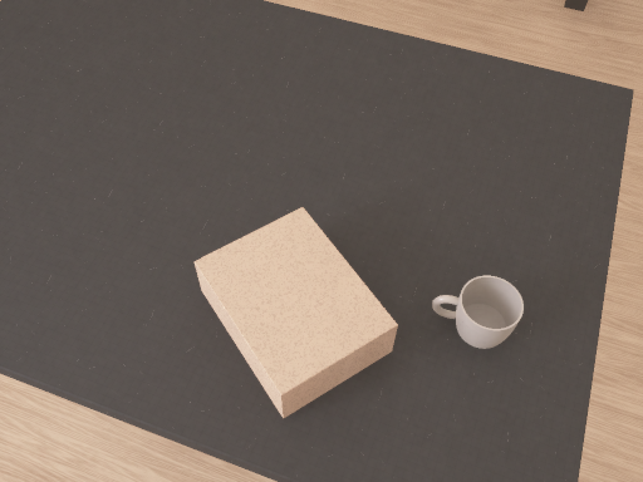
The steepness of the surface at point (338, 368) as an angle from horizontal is 89°.
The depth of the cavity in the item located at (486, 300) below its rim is 57 millimetres.
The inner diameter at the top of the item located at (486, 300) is 72 millimetres.
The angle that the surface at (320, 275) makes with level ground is 0°.
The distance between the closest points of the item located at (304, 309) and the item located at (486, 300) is 68 millimetres.
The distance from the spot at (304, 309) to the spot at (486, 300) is 249 millimetres.
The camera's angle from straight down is 35°.
